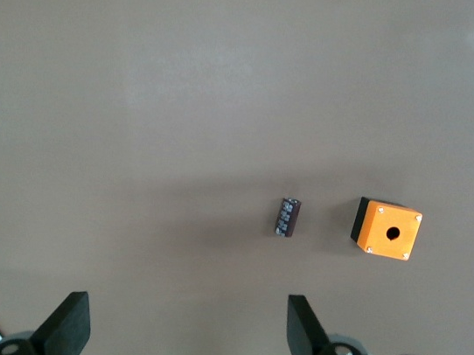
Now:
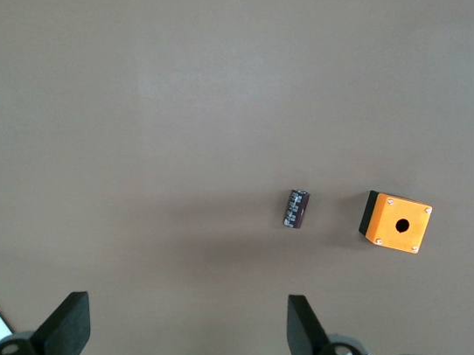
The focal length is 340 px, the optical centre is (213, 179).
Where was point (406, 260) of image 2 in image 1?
[397, 266]
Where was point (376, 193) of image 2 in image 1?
[367, 200]
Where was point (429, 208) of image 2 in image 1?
[420, 215]
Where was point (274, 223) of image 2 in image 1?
[265, 231]
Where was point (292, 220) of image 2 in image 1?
[284, 229]
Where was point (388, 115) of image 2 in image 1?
[379, 122]
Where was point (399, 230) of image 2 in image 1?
[389, 238]
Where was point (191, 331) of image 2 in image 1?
[186, 338]
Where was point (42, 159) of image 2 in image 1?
[30, 173]
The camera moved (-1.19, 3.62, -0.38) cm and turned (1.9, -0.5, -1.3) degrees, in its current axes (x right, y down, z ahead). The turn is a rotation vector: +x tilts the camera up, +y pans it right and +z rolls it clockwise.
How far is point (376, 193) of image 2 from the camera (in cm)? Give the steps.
In image 1: (367, 200)
Lens distortion: small
Without the rotation = (367, 200) rotated by (-1.9, 0.5, 1.3) degrees = (370, 215)
Shift in y = 215 − 193 = 22 px
Pixels from centre = 215 − 179 = 36 px
Depth = (focal length × move down − pixels from centre × move ahead) / shift = (340 × 3.62 − 36 × (-0.38)) / 22 = (1230.8 − (-13.68)) / 22 = 1244.48 / 22 = 56.6 cm
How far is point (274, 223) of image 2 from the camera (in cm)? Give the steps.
In image 1: (265, 231)
Lens distortion: small
Without the rotation = (265, 231) rotated by (-1.9, 0.5, 1.3) degrees = (267, 244)
Shift in y = 244 − 223 = 21 px
Pixels from centre = 244 − 179 = 65 px
Depth = (focal length × move down − pixels from centre × move ahead) / shift = (340 × 3.62 − 65 × (-0.38)) / 21 = (1230.8 − (-24.7)) / 21 = 1255.5 / 21 = 59.8 cm
